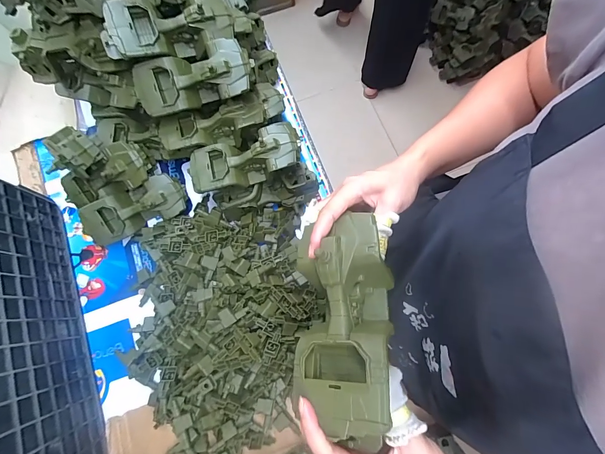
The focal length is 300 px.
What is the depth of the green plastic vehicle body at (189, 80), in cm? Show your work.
Edge pixels: (136, 95), (249, 60)
Physical size ~ 18.2 cm
Size in pixels = sqrt((249 - 136)**2 + (95 - 60)**2) = 118 px
Depth = focal length * physical size / size in pixels = 300 * 18.2 / 118 = 46.3 cm
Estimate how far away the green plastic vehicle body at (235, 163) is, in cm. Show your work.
Edge pixels: (192, 178), (298, 142)
Physical size ~ 18.5 cm
Size in pixels = sqrt((298 - 192)**2 + (178 - 142)**2) = 112 px
Depth = focal length * physical size / size in pixels = 300 * 18.5 / 112 = 49.6 cm
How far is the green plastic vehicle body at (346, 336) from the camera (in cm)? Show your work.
Edge pixels: (347, 210), (344, 445)
Physical size ~ 19.3 cm
Size in pixels = sqrt((347 - 344)**2 + (445 - 210)**2) = 235 px
Depth = focal length * physical size / size in pixels = 300 * 19.3 / 235 = 24.6 cm
